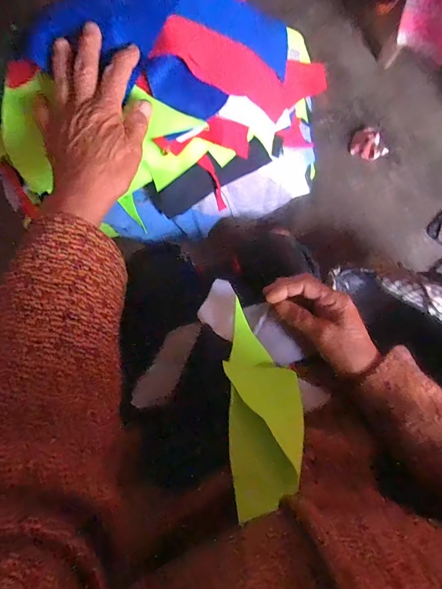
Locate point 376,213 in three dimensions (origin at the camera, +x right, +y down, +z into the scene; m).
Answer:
(0.398, -0.207, 0.954)

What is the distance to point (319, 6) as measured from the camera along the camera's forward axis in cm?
107.3

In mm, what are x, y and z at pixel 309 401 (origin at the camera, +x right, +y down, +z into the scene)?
(94, 112, 393)

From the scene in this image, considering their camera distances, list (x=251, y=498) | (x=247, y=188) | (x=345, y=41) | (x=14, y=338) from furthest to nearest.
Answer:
1. (x=345, y=41)
2. (x=247, y=188)
3. (x=251, y=498)
4. (x=14, y=338)

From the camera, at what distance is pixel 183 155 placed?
40.3 cm

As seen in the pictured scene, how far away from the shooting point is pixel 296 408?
1.110ft

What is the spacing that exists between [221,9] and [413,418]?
463 millimetres

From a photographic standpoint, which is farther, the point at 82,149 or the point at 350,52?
the point at 350,52

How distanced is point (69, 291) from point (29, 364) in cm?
5.6

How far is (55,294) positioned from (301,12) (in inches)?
49.25

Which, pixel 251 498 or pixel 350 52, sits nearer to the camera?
pixel 251 498

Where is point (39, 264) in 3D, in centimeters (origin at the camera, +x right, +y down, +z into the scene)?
(-12.9, -2.1, 26.5)

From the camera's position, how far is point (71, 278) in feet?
0.88

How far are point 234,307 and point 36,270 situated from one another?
19.6 cm

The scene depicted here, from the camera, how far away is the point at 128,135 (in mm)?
319

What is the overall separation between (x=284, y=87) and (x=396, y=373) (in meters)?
0.33

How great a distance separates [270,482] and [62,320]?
19.6 cm

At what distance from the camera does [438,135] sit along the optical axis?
3.182 feet

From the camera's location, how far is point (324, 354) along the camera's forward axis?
37.6 cm

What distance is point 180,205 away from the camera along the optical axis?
1.499 ft

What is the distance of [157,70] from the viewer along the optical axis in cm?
34.3

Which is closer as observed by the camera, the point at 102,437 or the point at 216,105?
the point at 102,437

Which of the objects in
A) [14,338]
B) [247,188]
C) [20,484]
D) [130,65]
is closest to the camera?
[20,484]
